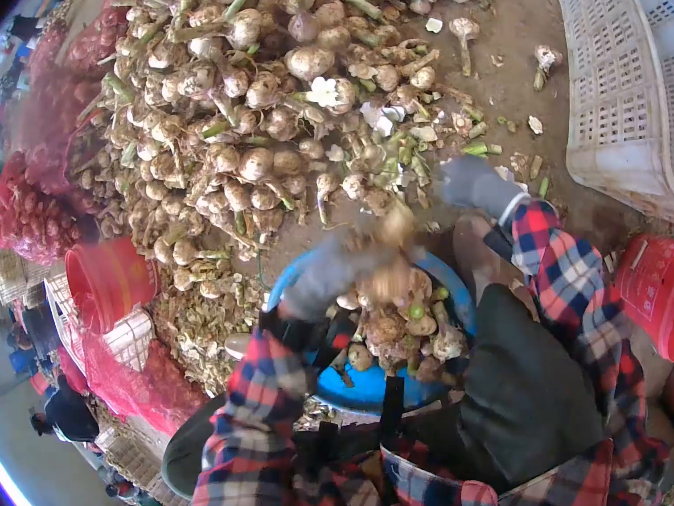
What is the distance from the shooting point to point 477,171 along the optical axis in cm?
30.6

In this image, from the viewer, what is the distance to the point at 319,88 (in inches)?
13.85

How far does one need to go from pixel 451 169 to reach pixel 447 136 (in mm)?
152

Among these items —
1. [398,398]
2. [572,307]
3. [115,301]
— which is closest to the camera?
[572,307]

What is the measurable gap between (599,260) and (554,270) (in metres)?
0.059

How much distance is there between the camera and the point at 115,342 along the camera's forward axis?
620 millimetres

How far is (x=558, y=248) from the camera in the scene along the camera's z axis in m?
0.218

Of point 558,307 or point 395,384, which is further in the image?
point 395,384

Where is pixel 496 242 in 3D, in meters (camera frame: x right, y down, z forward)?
(0.211, -0.013, 0.320)

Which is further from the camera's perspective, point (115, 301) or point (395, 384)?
point (115, 301)

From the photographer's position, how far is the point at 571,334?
182 mm

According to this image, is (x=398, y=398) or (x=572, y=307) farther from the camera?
(x=398, y=398)

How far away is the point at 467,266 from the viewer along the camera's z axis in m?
0.434

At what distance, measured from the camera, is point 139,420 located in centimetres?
123.7

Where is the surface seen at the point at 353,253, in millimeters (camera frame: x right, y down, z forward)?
(15, 0, 251)

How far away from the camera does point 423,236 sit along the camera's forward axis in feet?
1.626

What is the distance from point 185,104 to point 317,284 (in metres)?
0.379

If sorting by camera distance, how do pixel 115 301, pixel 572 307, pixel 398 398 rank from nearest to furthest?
pixel 572 307
pixel 398 398
pixel 115 301

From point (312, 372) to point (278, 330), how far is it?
0.263 feet

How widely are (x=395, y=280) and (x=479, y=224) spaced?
274 millimetres

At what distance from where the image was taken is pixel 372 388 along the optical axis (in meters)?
0.540

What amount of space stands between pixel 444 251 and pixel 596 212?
1.254 feet

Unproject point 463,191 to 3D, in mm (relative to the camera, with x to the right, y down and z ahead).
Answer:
(165, -81, 325)
